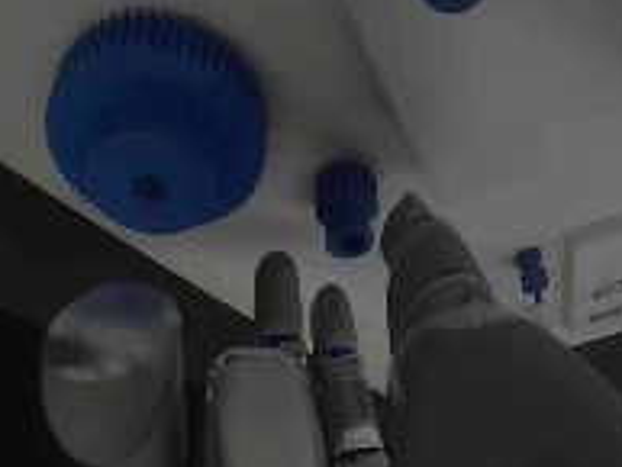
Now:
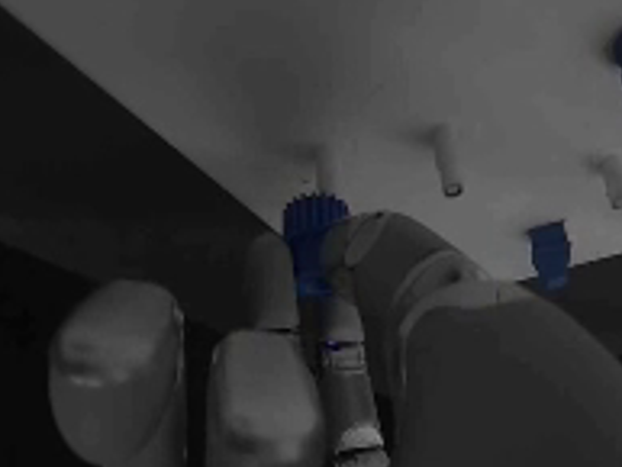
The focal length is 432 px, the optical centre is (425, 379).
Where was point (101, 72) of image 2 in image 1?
[221, 295]
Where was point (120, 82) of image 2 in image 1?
[231, 299]
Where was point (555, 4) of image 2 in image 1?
[471, 251]
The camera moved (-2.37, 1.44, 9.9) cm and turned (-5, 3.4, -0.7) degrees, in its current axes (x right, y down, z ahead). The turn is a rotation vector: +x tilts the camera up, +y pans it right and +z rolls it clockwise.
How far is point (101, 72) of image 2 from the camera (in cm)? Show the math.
Same point in image 1: (221, 295)
Lens distortion: too large to triangulate
Depth by eye ≈ 8.3 cm
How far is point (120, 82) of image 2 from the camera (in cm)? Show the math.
Same point in image 1: (231, 299)
Lens distortion: too large to triangulate
Depth by eye ≈ 8.8 cm
